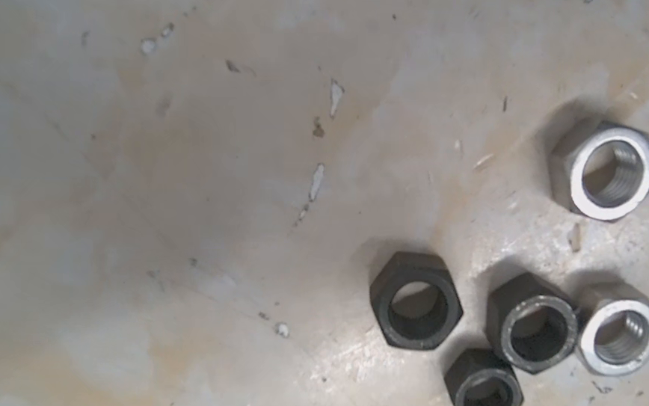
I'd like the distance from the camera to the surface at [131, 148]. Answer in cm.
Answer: About 14.0 centimetres
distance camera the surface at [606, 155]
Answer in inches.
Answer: About 5.3 inches
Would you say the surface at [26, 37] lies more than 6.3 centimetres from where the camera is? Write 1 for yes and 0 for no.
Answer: 1
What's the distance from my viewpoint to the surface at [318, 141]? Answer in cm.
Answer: About 13.8 centimetres
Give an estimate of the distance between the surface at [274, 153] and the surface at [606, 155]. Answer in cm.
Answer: About 9.2 centimetres
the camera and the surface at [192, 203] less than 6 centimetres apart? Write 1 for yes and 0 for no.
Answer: 0
